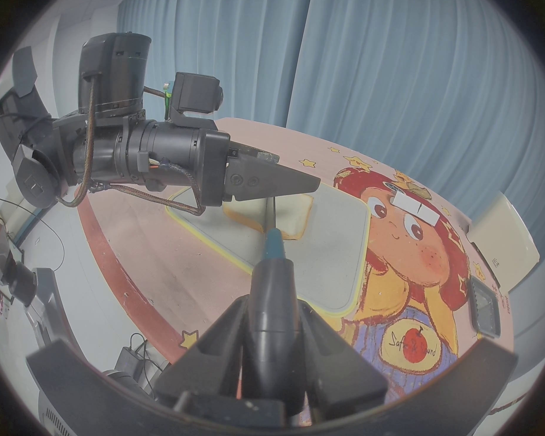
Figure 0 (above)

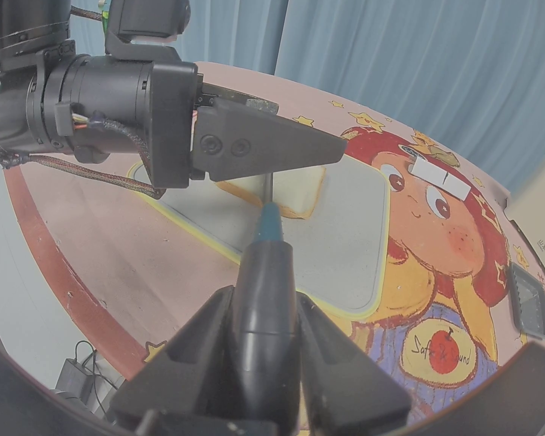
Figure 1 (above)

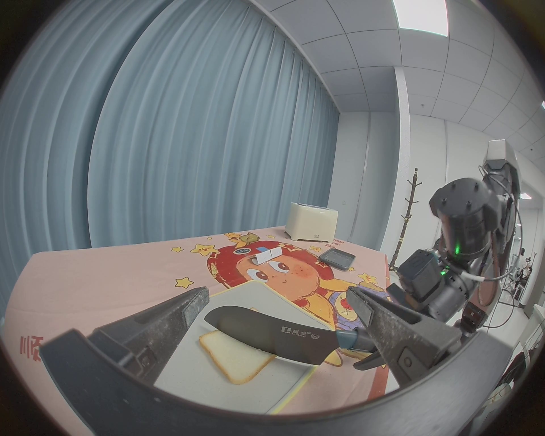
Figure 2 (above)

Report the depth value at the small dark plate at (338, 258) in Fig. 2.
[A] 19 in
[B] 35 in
[A]

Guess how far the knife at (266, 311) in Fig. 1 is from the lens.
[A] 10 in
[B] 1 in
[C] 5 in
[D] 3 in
[D]

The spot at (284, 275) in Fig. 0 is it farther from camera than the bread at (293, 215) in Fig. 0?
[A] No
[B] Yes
[A]

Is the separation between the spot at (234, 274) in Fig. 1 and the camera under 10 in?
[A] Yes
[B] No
[A]

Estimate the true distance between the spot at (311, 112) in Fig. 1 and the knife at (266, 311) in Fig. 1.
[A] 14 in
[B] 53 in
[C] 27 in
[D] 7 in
[A]

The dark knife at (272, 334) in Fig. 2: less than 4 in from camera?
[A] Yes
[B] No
[B]

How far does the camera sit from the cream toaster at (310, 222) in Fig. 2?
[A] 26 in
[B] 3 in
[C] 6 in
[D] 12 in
[A]

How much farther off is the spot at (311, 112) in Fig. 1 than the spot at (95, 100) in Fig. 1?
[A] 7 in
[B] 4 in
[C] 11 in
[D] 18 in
[C]

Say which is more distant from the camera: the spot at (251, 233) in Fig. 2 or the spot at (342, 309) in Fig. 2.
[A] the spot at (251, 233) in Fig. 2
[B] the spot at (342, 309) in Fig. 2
[A]

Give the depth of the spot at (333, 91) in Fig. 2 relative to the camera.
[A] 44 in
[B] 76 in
[B]

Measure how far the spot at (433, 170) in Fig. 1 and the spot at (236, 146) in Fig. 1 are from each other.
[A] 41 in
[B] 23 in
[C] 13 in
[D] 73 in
[C]

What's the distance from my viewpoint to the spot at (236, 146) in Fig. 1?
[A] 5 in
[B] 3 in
[B]

